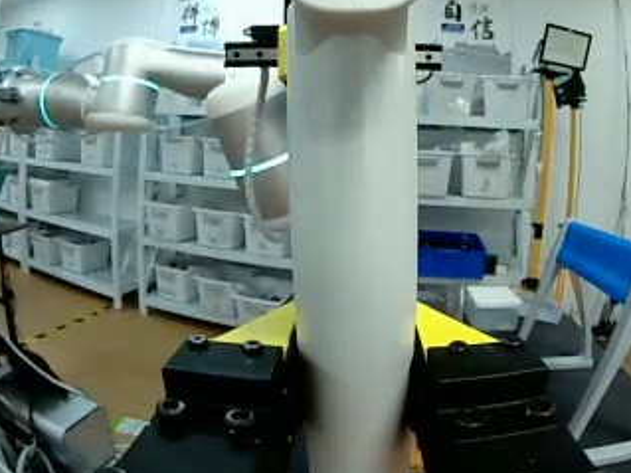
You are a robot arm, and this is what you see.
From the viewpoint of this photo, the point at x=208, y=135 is 2.9 m away.
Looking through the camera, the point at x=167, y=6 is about 2.9 m away.
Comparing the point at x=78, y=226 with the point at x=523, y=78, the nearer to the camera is the point at x=523, y=78.
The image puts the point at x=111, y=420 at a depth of 1.5 m.
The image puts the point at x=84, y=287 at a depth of 3.0 m.
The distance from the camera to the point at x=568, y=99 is 1.9 m.
